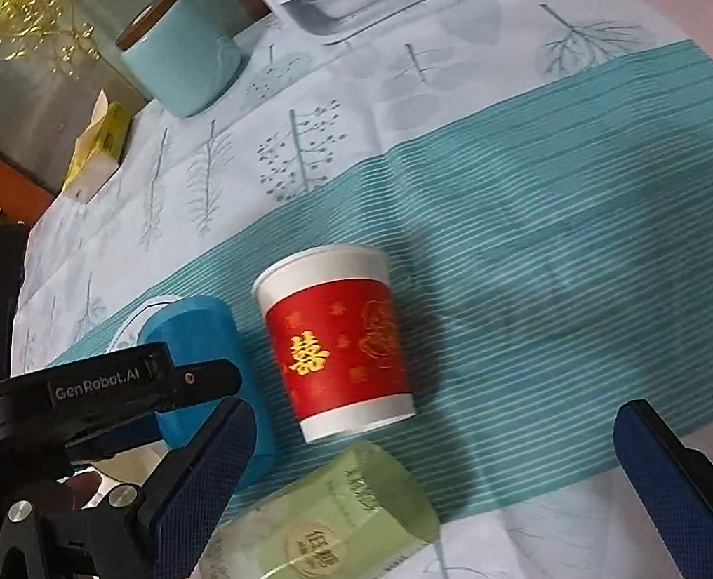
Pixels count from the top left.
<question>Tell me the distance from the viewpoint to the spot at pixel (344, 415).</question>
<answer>Close to 0.182 m.</answer>
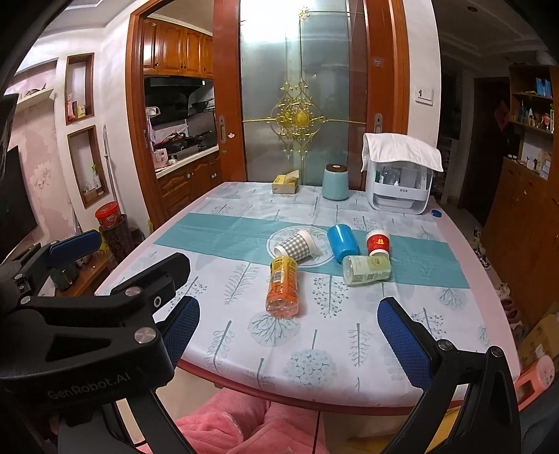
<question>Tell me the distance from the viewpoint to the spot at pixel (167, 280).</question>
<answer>Close to 0.093 m.</answer>
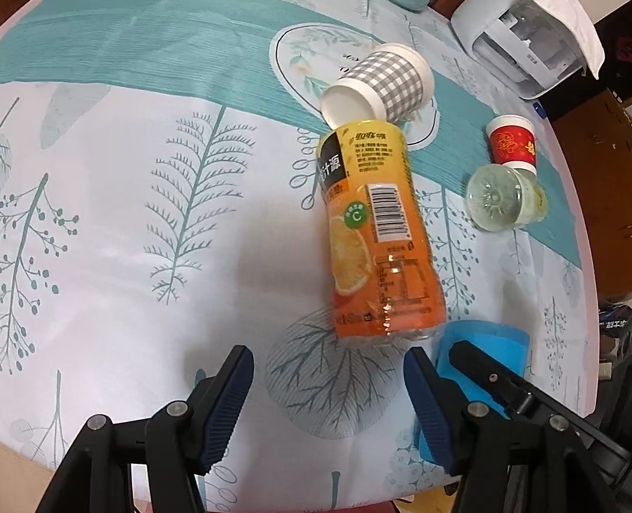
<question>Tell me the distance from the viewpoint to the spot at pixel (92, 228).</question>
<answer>Close to 0.146 m.</answer>
